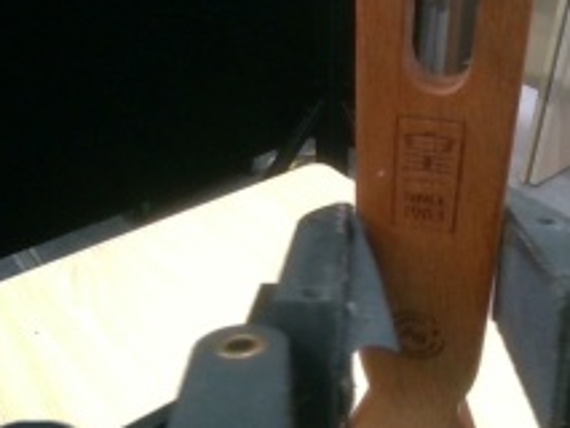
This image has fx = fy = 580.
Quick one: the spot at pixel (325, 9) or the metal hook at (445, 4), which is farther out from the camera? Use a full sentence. Of the metal hook at (445, 4) and the spot at pixel (325, 9), the camera is farther from the spot at pixel (325, 9).
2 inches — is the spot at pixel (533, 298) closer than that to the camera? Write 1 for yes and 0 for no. 0
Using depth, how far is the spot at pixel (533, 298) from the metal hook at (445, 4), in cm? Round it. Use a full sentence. From the spot at pixel (533, 298) to the metal hook at (445, 4) it is 4 centimeters.
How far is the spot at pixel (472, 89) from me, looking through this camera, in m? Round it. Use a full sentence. The camera is separated from the spot at pixel (472, 89) by 0.08 meters.
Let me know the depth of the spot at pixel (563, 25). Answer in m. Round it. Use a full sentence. The z-distance from the camera to the spot at pixel (563, 25) is 1.47 meters.
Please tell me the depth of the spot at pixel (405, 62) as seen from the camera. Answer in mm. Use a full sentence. Measured from the camera, the spot at pixel (405, 62) is 85 millimeters away.
